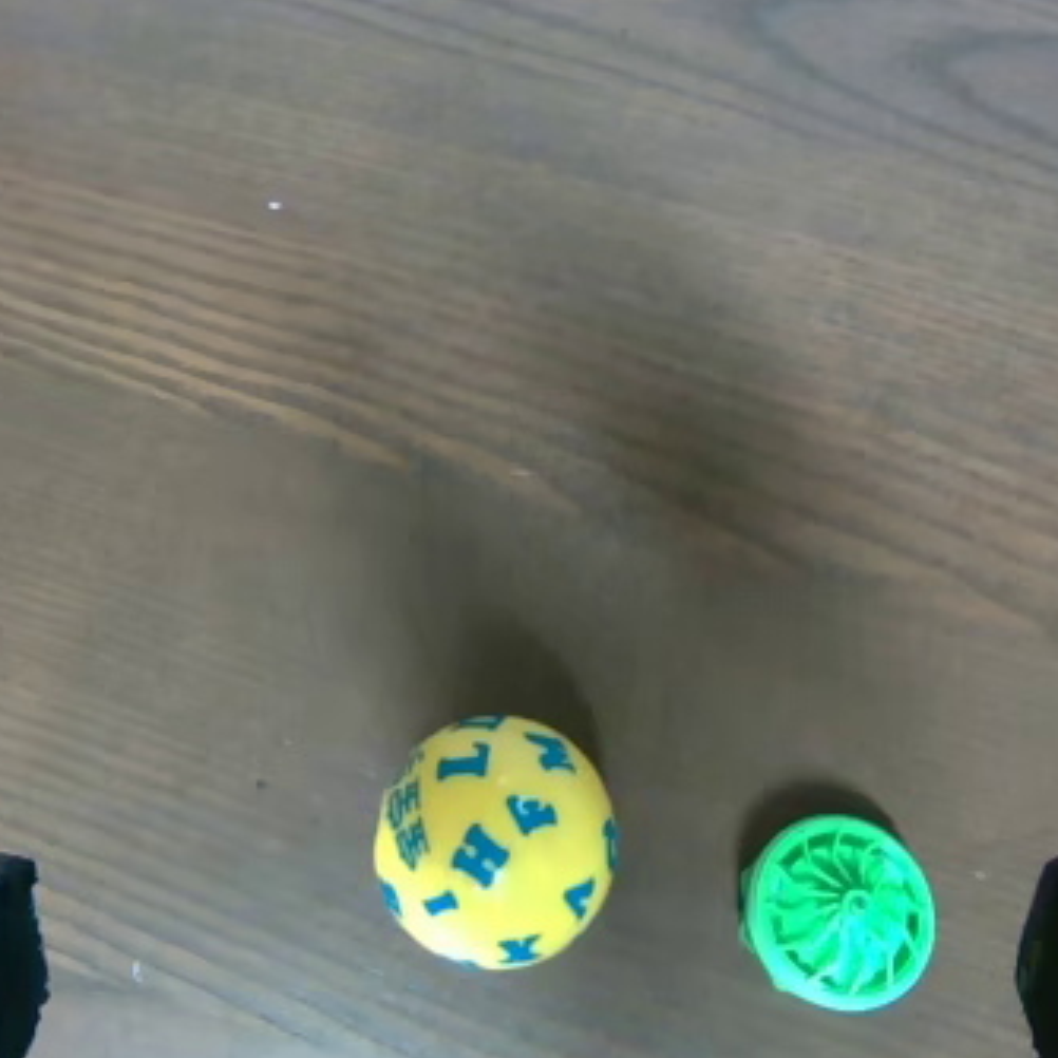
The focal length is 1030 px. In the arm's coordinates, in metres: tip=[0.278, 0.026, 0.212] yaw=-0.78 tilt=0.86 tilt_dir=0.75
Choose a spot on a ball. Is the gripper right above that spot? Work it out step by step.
Ball: pixel (498, 818)
Spot straight below the gripper: (480, 958)
Offset right in the image ≈ 0.004 m
Offset up in the image ≈ 0.032 m
Image right, in the arm's axes = (cos(yaw), sin(yaw)) = (cos(-0.78), sin(-0.78)) = (0.711, -0.703)
Image up, in the arm's axes = (-sin(yaw), cos(yaw)) = (0.703, 0.711)
Move = offset right × image right + offset up × image up = 0.004 × (0.711, -0.703) + 0.032 × (0.703, 0.711) = (0.025, 0.020) m
Goal = tip + move = (0.278, 0.026) + (0.025, 0.020) = (0.303, 0.046) m
Distance to move = √(0.025² + 0.020²) = 0.032 m
Lined up (within 0.02 m)? 0.032 ≥ 0.02, so no
